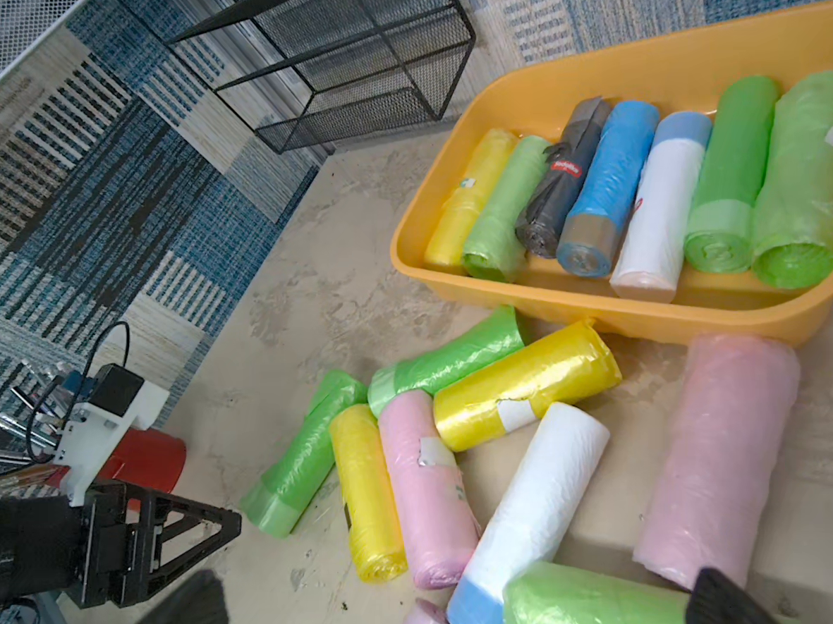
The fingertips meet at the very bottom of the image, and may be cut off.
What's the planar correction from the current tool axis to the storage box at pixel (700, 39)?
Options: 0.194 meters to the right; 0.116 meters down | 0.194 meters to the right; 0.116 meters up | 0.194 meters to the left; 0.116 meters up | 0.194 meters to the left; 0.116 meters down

0.194 meters to the right; 0.116 meters up

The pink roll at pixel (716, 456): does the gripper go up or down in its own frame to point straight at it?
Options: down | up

down

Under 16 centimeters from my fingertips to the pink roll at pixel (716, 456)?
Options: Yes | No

No

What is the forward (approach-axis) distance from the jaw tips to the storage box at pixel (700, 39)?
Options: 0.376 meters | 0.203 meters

0.376 meters

